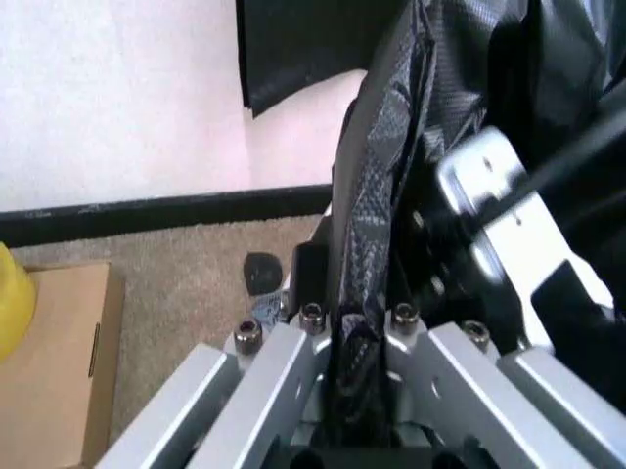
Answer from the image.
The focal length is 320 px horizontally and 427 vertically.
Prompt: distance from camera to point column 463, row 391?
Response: 2.7 inches.

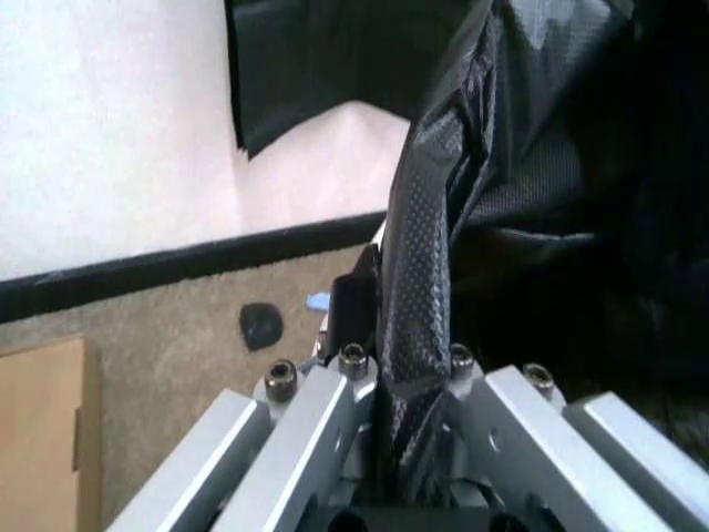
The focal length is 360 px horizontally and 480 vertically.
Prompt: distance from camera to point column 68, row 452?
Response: 13.8 inches.

